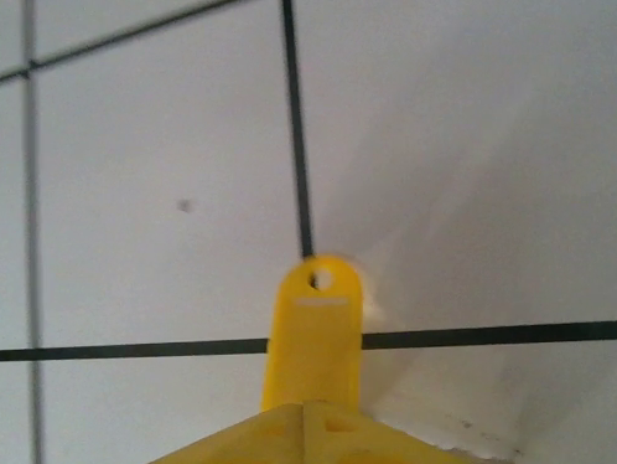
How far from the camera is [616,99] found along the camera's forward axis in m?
0.108

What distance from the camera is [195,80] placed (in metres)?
0.147

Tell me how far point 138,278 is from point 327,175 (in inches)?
2.61

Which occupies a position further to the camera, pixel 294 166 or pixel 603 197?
pixel 294 166

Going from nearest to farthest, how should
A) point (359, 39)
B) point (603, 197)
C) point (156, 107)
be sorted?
point (603, 197) → point (359, 39) → point (156, 107)

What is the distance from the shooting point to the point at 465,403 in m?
0.112

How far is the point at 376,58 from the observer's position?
0.418 ft

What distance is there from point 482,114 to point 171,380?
10.9 cm

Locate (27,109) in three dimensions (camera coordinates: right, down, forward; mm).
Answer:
(-100, -43, 171)

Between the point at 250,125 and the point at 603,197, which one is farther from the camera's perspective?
the point at 250,125

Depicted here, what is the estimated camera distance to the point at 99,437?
0.480 feet

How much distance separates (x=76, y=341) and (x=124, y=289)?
25 millimetres

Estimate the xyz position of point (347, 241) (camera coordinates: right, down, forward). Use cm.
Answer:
(1.0, 0.2, 12.5)

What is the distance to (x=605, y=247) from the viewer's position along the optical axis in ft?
0.346

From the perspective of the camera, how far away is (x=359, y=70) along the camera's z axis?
12.9cm

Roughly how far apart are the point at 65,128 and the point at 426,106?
11.9cm

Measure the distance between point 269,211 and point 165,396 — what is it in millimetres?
62

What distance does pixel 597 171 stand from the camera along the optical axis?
0.352 ft

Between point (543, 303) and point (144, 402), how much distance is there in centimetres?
11.1

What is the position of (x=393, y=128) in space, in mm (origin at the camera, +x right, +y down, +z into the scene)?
(21, -26, 124)

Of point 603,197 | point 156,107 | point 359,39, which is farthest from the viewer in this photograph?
point 156,107

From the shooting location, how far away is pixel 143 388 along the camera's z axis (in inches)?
5.61

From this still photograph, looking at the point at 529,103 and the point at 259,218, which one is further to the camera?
the point at 259,218
